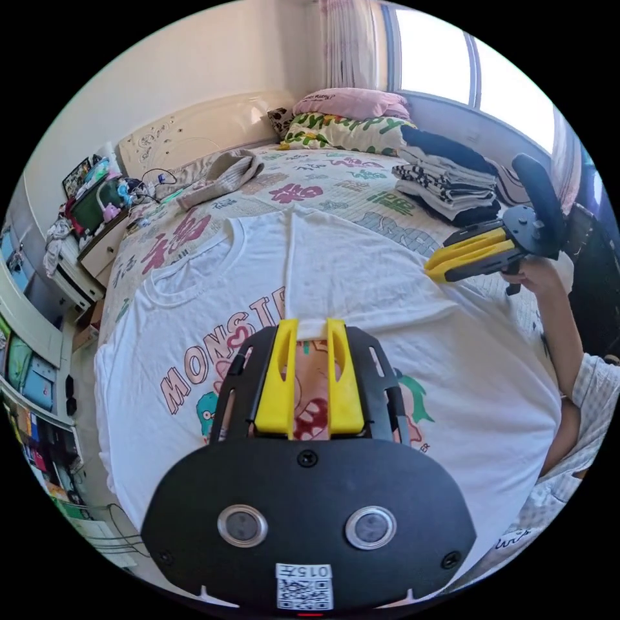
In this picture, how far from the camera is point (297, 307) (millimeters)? Estimated at 194mm.
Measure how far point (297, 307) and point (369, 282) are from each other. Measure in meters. About 0.091m apart.
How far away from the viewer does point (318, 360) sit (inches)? Somewhere near 6.5in.
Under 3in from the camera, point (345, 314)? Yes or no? No.
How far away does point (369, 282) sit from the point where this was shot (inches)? Maybe 8.3in.
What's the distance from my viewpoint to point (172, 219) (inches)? Estimated at 16.4in.
